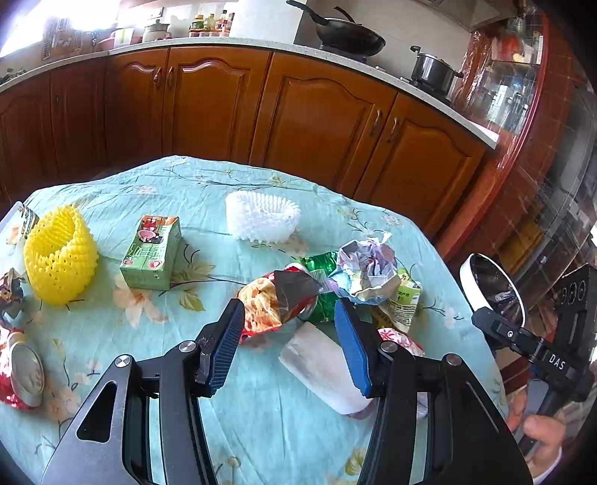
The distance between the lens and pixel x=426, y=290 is 30 centimeters.
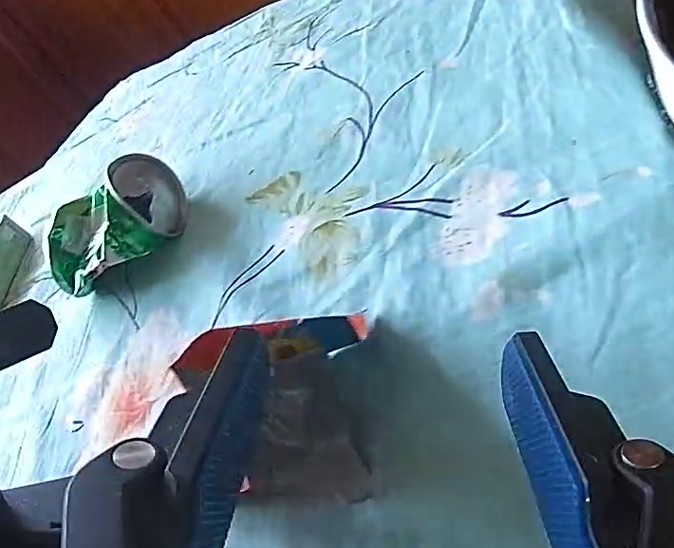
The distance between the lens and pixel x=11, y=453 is 29 centimeters.
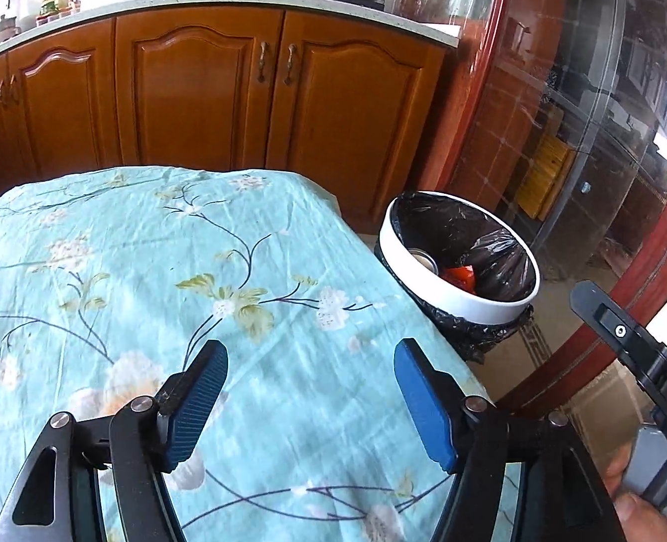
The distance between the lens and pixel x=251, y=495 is 13 centimeters.
